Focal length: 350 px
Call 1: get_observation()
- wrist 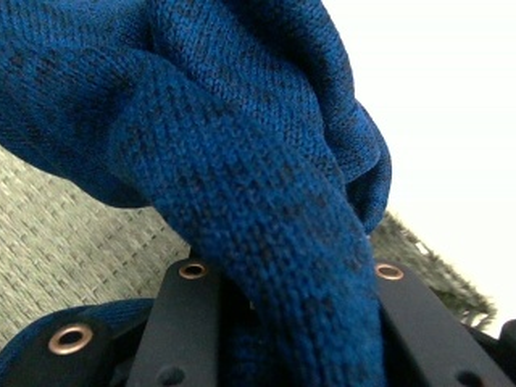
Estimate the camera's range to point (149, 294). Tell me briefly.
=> 278mm, roughly.
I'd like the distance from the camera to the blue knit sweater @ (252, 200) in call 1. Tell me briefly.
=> About 63mm.
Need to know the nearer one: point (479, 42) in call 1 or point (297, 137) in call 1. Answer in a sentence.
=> It looks like point (297, 137) in call 1 is nearer.
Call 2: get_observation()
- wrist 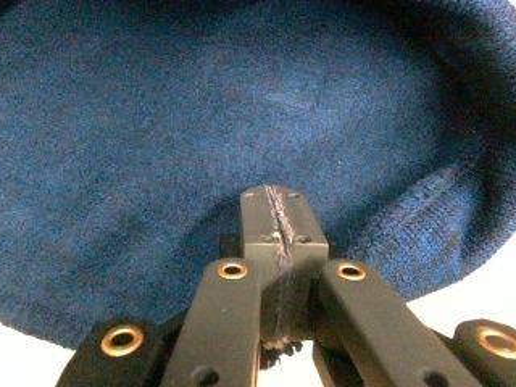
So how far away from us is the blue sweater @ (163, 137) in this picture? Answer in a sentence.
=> It's about 109mm away.
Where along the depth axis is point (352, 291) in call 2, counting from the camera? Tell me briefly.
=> 66mm.
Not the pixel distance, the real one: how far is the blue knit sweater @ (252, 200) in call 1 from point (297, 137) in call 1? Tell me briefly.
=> ~23mm
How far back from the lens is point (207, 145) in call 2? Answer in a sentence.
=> That's 110mm.
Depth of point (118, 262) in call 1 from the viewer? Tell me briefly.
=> Roughly 283mm.
